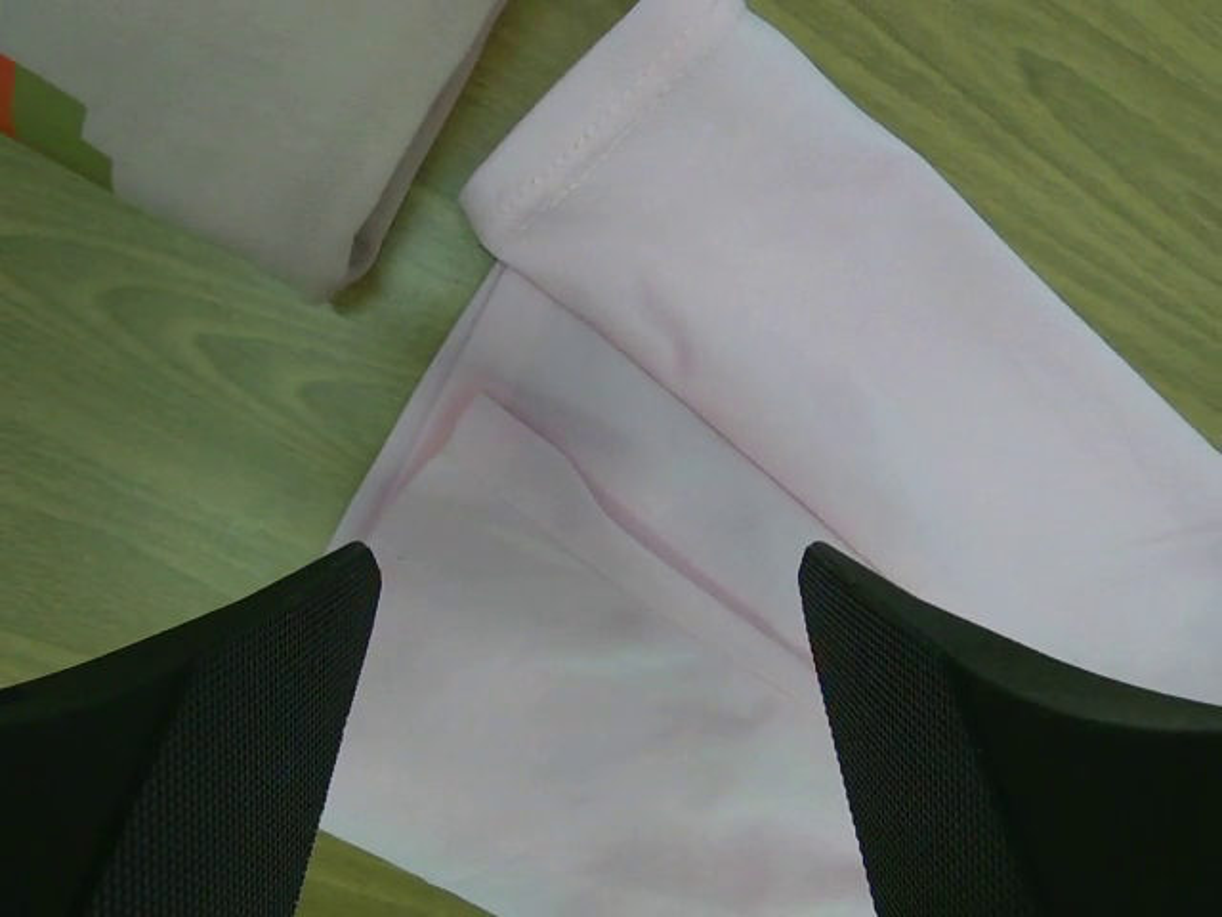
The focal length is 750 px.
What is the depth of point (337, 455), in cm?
19.7
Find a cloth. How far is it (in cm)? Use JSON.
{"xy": [749, 342], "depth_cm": 20.9}
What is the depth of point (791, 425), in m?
0.21
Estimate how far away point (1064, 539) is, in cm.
23.6
